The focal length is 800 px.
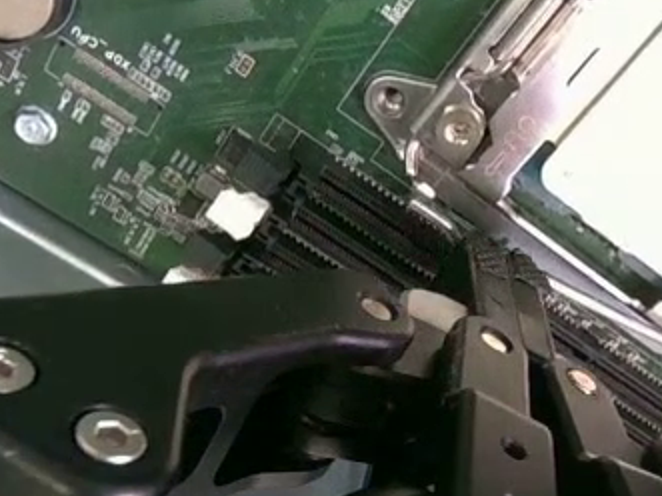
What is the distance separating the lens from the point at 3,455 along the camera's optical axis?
0.067 meters

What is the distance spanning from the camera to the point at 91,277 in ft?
0.561

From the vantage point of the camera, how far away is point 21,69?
0.160 m

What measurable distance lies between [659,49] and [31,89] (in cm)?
11.5

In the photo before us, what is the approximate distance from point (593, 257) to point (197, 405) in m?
0.098

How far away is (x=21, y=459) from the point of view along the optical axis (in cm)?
6.7

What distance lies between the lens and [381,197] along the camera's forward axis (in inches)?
6.26

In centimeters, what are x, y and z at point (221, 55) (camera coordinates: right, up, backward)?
(-1.9, 3.5, -15.2)

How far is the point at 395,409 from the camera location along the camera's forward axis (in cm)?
11.0

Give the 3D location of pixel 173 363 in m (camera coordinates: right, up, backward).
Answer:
(-0.016, -0.012, -0.084)

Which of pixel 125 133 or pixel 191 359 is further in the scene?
pixel 125 133

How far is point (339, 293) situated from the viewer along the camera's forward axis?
0.364ft

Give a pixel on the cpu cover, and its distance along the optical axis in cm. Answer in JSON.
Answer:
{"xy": [567, 45], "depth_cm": 13.3}

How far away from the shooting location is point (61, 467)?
6.7cm

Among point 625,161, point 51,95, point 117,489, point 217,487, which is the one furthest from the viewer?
point 51,95

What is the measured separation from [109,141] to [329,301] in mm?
76

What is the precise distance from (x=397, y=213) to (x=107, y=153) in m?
0.058
